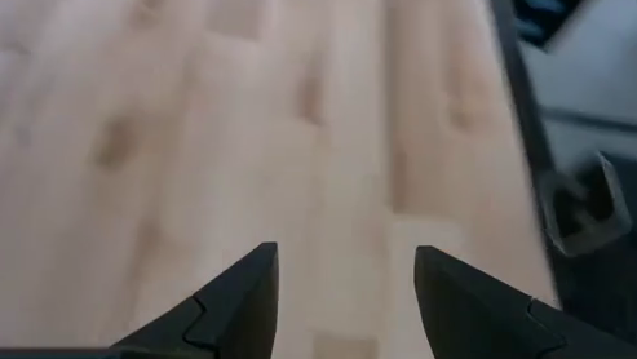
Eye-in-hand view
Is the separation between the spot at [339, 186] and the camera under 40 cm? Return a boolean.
true
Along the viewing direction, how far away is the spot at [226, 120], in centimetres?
25.3 cm
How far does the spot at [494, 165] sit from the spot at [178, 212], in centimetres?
19.5 cm
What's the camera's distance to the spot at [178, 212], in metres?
0.216 m
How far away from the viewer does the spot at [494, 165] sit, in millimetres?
271 mm
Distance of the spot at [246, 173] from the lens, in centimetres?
23.6 cm
